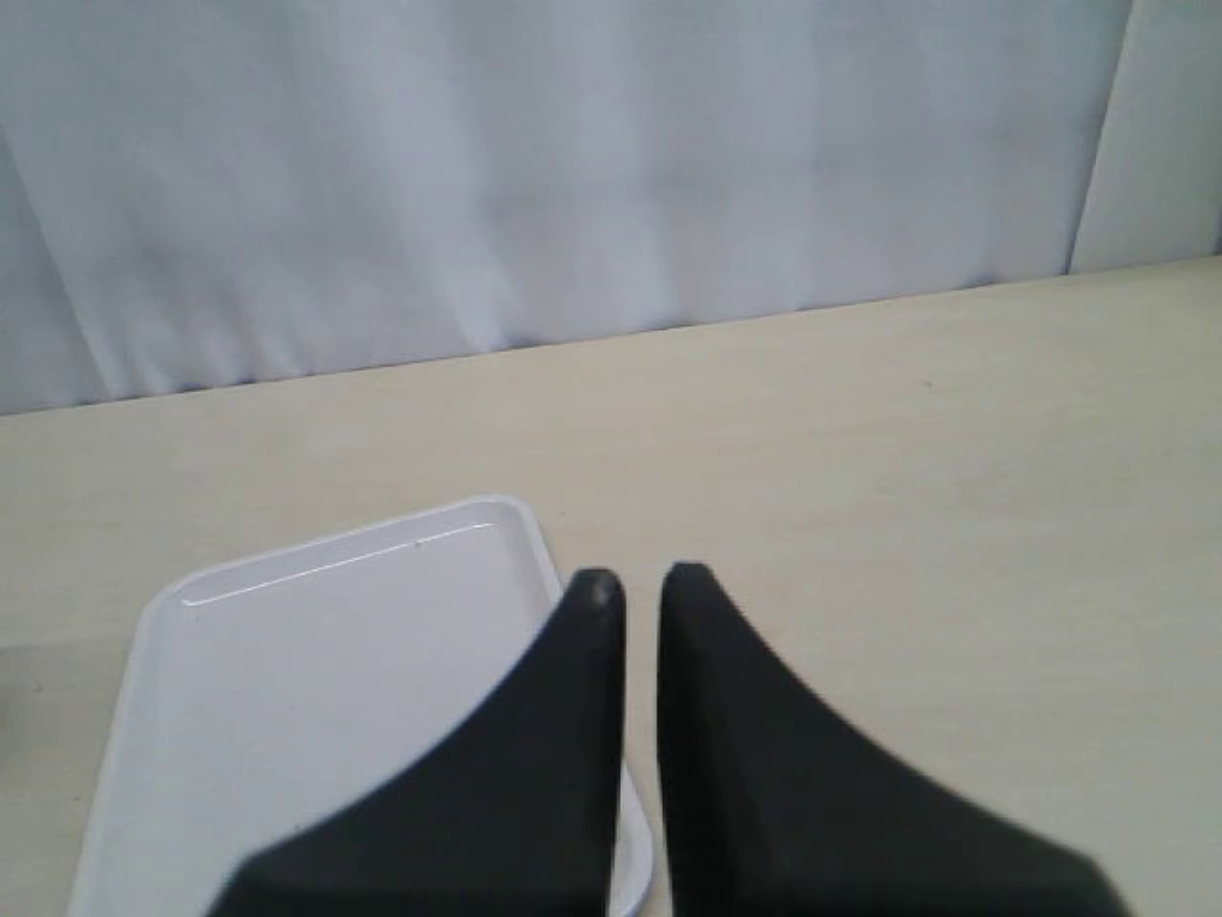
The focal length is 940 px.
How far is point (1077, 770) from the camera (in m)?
0.35
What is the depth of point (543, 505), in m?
0.54
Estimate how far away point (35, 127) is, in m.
0.62
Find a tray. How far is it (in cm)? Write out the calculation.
Pixel: (304, 707)
Opposite edges: (88, 822), (523, 504)
Apparent size = √((523 − 88)² + (822 − 504)²) = 539 px
Actual size ≈ 24.5 cm
Depth = focal length × actual size ÷ apparent size = 940 × 24.5 ÷ 539 = 42.7 cm
